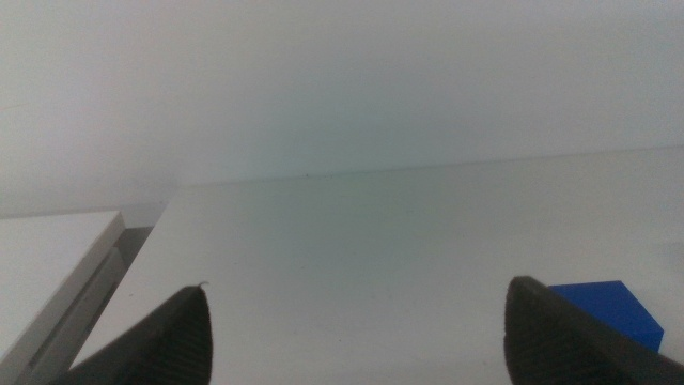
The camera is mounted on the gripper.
How far left or right should I steer the arm to line up with the blue cube? (Unit: mm) A rough figure will do.
right: 164mm
how much further forward from the jaw tips to the blue cube
(Unit: mm) A rough figure will do.
162mm
